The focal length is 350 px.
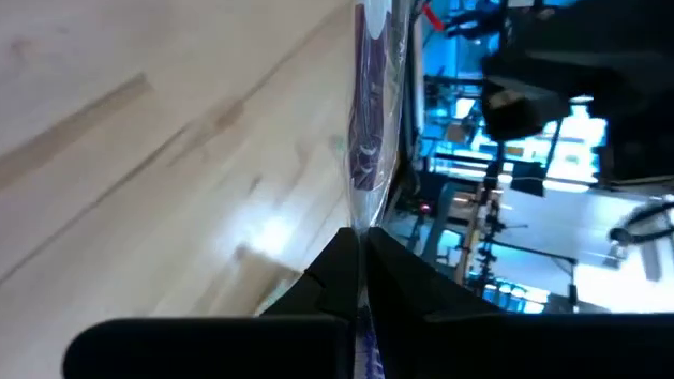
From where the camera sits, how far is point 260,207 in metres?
0.326

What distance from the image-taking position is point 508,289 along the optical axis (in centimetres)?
369.8

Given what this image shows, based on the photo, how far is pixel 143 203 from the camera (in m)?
0.217

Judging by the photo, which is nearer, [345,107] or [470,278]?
[345,107]

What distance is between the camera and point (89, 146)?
0.600 ft

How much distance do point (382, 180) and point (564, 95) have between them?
0.506ft

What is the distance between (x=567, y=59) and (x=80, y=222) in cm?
25.6

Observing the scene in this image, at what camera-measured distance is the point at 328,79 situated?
1.314 feet

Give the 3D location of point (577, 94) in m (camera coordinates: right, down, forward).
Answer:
(0.141, -0.056, 0.203)

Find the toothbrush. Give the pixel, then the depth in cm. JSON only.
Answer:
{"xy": [361, 227], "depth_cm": 10.3}

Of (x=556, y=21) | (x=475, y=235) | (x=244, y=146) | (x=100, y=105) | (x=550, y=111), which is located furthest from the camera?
(x=475, y=235)

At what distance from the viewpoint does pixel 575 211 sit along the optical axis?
3.601 metres

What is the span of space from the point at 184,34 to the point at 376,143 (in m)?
0.181

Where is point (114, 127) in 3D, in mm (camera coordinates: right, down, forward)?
(-125, -34, 192)

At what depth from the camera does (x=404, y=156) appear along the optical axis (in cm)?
70.2

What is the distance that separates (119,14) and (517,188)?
404.8 cm

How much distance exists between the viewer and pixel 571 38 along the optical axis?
0.154m

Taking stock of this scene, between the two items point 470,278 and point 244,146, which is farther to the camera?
point 470,278
